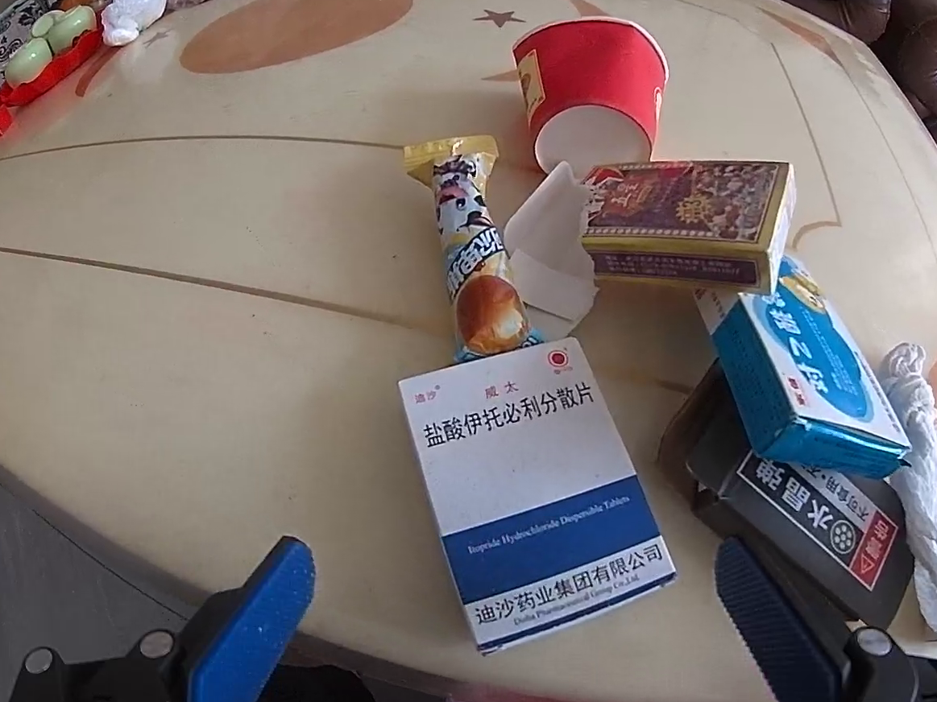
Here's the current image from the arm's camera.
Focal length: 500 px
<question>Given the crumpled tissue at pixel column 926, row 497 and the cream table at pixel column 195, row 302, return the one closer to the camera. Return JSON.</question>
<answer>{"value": "crumpled tissue"}</answer>
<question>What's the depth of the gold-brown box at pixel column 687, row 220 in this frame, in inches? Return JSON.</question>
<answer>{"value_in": 5.9}</answer>
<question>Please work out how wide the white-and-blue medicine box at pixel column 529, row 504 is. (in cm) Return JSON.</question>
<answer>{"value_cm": 5.9}</answer>
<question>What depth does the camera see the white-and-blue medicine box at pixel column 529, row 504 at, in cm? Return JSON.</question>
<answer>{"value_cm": 13.7}</answer>
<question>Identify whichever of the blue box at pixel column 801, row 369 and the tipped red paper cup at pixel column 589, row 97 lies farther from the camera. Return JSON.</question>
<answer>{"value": "tipped red paper cup"}</answer>
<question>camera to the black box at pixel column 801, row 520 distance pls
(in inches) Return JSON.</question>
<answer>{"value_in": 5.4}</answer>
